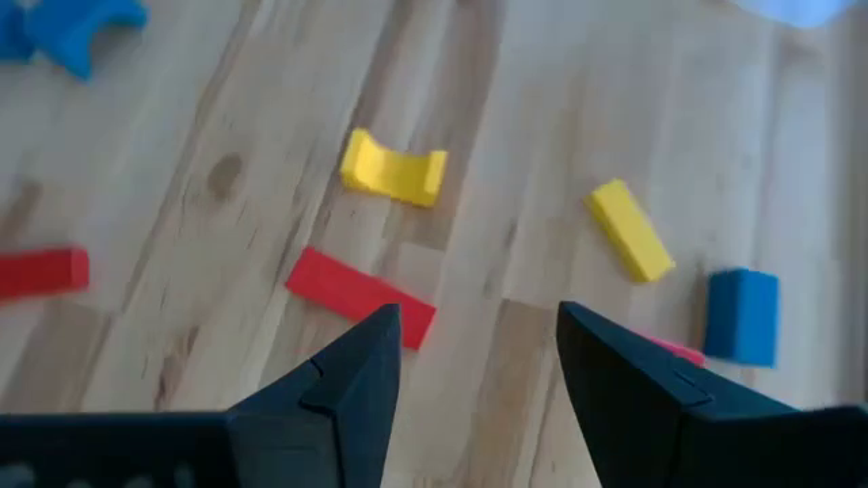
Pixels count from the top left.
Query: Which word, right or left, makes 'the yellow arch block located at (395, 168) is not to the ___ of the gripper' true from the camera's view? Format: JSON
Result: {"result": "right"}
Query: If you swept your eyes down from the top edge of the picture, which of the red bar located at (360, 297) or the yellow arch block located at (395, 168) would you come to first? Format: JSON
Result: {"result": "the yellow arch block"}
